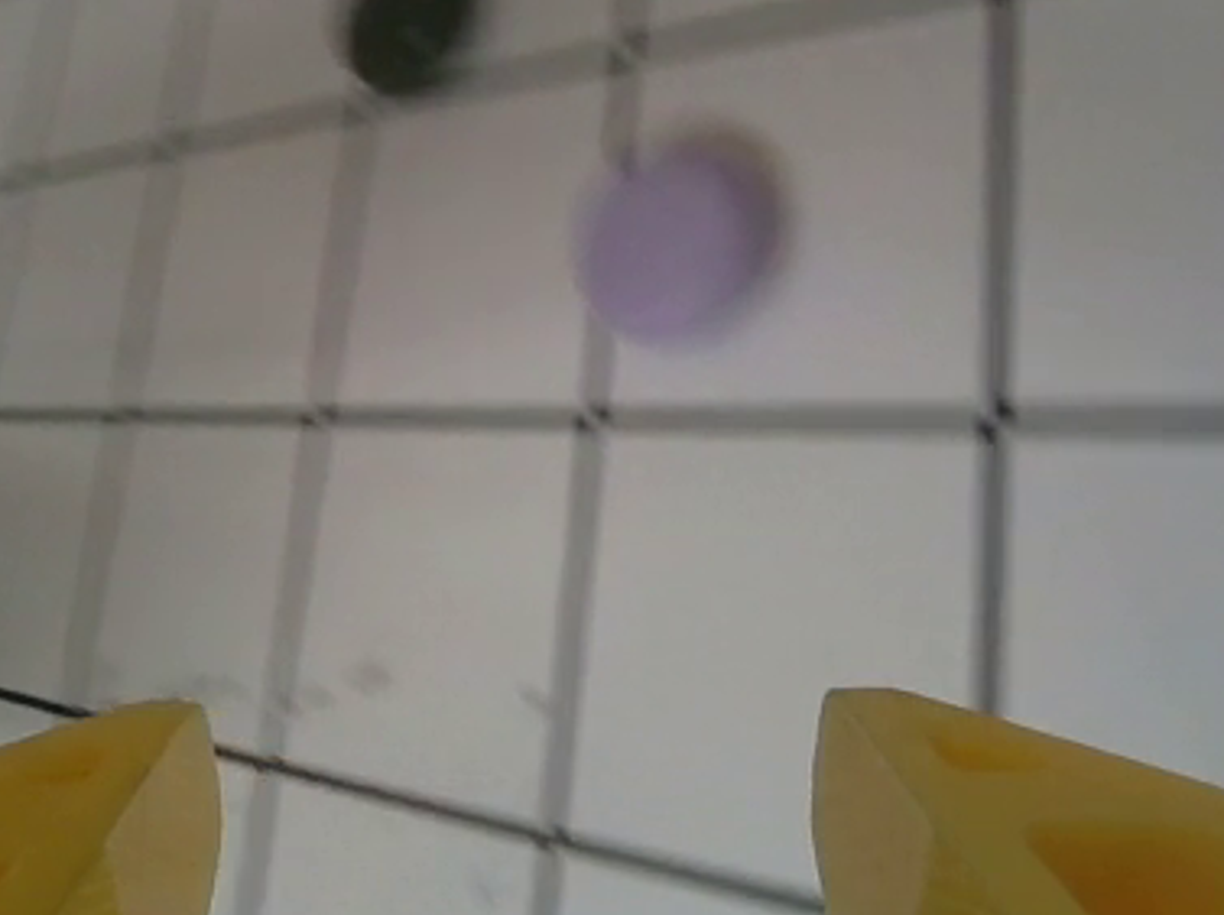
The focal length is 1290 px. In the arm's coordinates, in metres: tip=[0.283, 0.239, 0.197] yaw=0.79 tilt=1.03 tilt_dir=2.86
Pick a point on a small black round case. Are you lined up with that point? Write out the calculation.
Small black round case: pixel (413, 14)
Going straight down, the gripper lands at: (1165, 780)
Error right in the picture: about -0.155 m
Error up in the picture: about 0.216 m
Picture right, in the arm's axes = (cos(yaw), sin(yaw)) = (cos(0.79), sin(0.79)) = (0.704, 0.710)
Picture up, in the arm's axes = (-sin(yaw), cos(yaw)) = (-0.710, 0.704)
Move = error right * picture right + error up * picture up = -0.155 * (0.704, 0.710) + 0.216 * (-0.710, 0.704) = (-0.262, 0.042) m
New position = tip + move = (0.283, 0.239) + (-0.262, 0.042) = (0.021, 0.281) m
Length of the move = sqrt((-0.262)^2 + 0.042^2) = 0.265 m
Lined up (within 0.02 m)? 0.265 >= 0.02, so no
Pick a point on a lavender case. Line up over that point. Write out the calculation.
Lavender case: pixel (676, 241)
Going straight down, the gripper lands at: (1165, 780)
Error right in the picture: about -0.075 m
Error up in the picture: about 0.120 m
Picture right, in the arm's axes = (cos(yaw), sin(yaw)) = (cos(0.79), sin(0.79)) = (0.704, 0.710)
Picture up, in the arm's axes = (-sin(yaw), cos(yaw)) = (-0.710, 0.704)
Move = error right * picture right + error up * picture up = -0.075 * (0.704, 0.710) + 0.120 * (-0.710, 0.704) = (-0.138, 0.031) m
New position = tip + move = (0.283, 0.239) + (-0.138, 0.031) = (0.145, 0.270) m
Length of the move = sqrt((-0.138)^2 + 0.031^2) = 0.141 m
Already lined up (within 0.02 m)? 0.141 >= 0.02, so no
